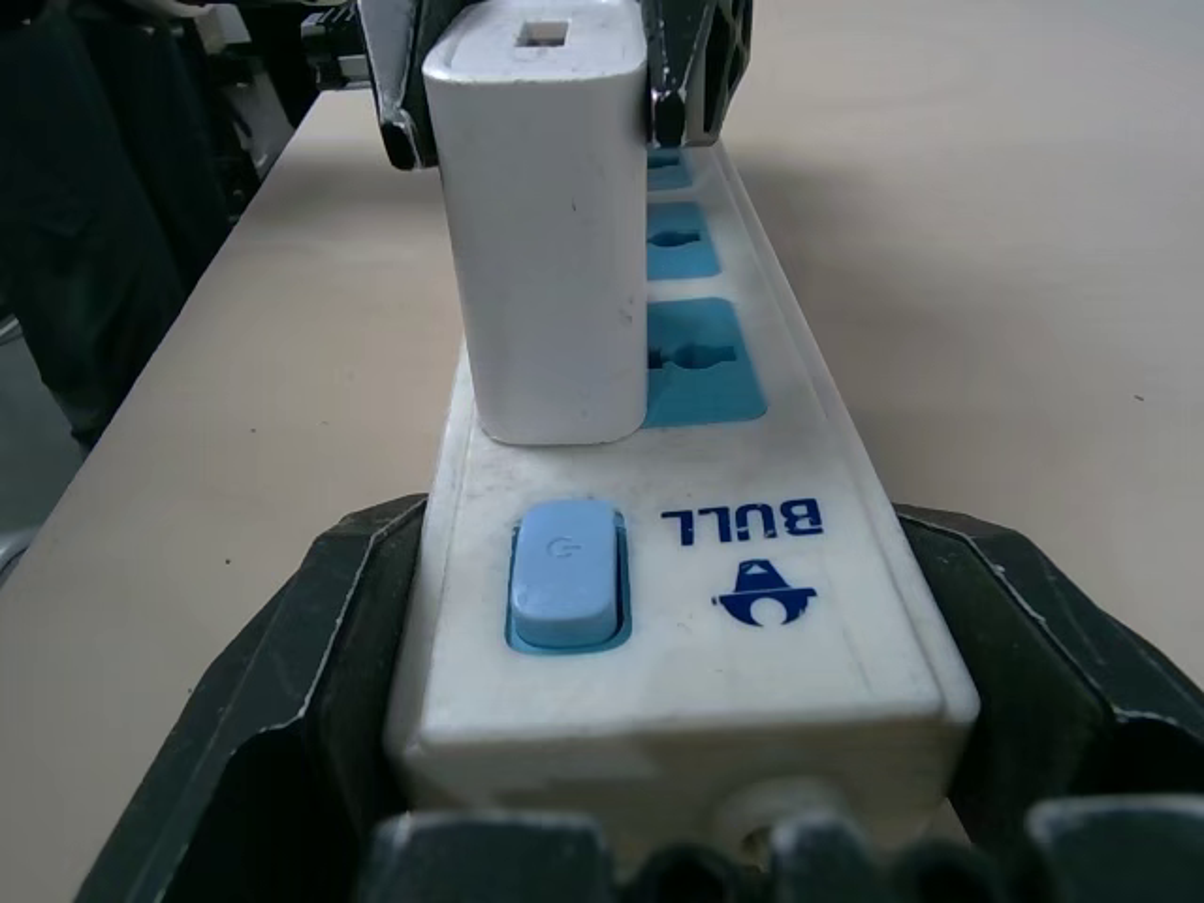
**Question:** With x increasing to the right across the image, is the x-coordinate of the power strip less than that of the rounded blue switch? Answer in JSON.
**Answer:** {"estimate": "no"}

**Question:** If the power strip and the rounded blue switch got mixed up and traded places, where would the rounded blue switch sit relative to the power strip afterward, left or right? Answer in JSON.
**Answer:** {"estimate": "right"}

